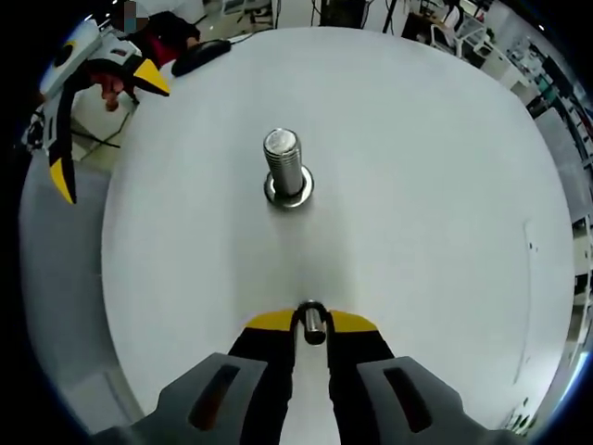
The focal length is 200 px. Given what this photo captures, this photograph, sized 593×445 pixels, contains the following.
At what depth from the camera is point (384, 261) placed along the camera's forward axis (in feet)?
0.467

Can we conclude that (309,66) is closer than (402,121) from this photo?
No

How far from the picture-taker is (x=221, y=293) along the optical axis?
138 mm

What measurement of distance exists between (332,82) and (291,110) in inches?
2.90

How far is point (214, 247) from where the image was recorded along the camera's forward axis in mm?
146

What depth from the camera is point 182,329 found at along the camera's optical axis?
13.0cm

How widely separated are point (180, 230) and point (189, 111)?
0.504 ft

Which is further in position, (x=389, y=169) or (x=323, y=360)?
(x=389, y=169)

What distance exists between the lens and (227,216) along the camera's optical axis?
0.152 metres

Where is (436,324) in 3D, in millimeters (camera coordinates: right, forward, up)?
(117, 128, -86)

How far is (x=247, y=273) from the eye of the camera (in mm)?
142

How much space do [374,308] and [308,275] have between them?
0.189 ft

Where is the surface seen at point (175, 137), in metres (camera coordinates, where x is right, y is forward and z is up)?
(-0.148, 0.174, 0.103)

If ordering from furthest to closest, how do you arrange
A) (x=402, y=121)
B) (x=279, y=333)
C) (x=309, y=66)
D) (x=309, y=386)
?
(x=309, y=66) > (x=402, y=121) > (x=309, y=386) > (x=279, y=333)

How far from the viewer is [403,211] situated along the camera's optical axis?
0.151m

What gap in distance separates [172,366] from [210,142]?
0.745 ft

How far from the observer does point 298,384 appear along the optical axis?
0.120 m
